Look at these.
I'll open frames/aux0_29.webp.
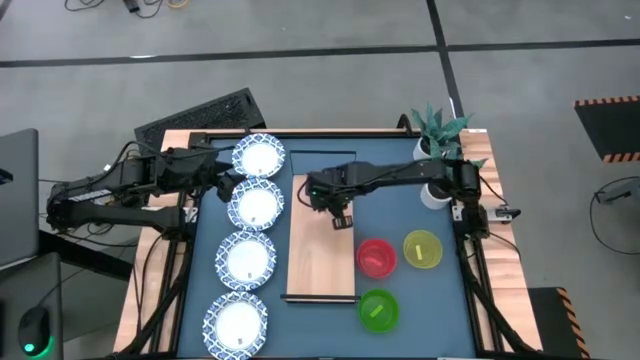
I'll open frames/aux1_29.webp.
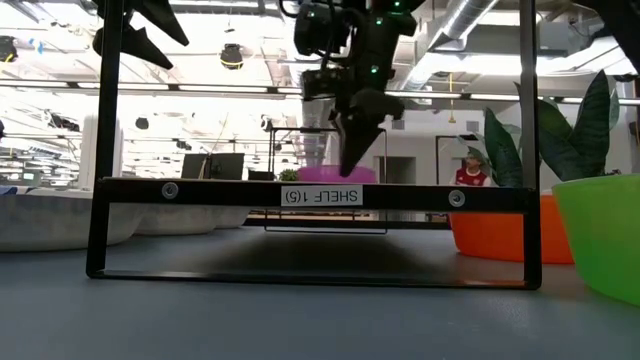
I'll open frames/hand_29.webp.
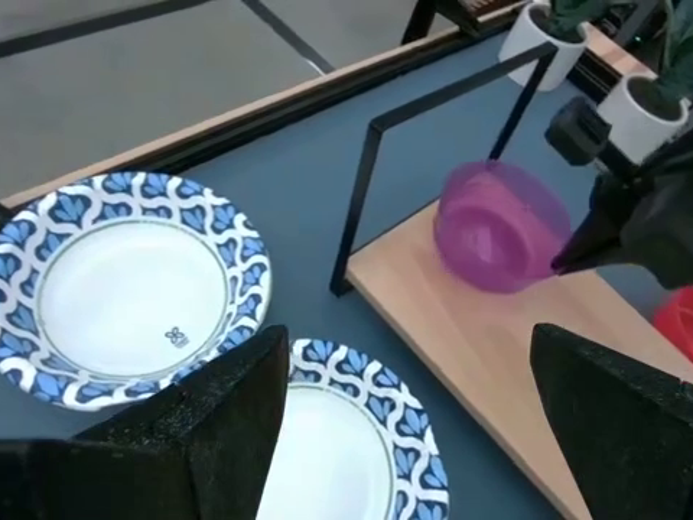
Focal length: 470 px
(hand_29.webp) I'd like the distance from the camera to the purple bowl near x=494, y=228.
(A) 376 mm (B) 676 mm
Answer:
A
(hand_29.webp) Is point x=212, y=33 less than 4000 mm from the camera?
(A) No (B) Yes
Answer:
B
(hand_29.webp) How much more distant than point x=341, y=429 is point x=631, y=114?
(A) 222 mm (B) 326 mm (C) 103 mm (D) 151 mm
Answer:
A
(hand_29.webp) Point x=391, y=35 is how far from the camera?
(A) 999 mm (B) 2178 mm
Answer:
B
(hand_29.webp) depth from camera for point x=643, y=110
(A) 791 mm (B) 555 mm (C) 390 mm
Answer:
B
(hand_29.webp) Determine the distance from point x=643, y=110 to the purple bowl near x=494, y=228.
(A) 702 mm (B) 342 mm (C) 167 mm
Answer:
B
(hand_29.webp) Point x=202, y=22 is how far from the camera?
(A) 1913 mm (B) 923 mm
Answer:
A
